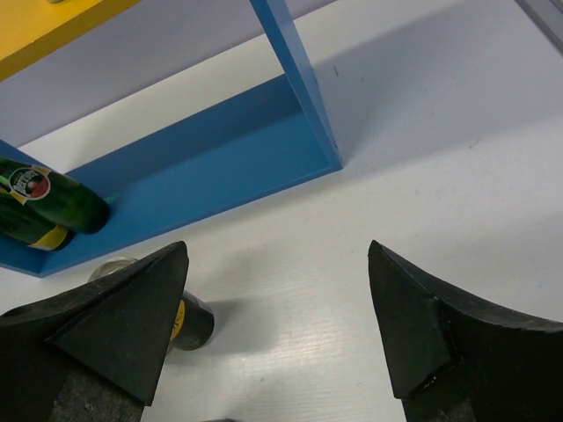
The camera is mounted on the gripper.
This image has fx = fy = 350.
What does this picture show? It shows a gripper's view of a pale surface with a blue shelf holding green bottles and a dark can nearby.
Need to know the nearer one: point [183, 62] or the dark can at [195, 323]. The dark can at [195, 323].
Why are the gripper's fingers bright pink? They aren't pink; they're black.
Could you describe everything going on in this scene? A blue shelf with a yellow upper part stands on a pale surface, with green bottles lying on its lower level. A dark can stands in front of the shelf, partly hidden behind one of the gripper's two black fingers. The rest of the pale surface is mostly empty.
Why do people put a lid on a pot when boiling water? A lid traps heat, so the water boils faster.
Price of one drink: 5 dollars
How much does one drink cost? 5 dollars
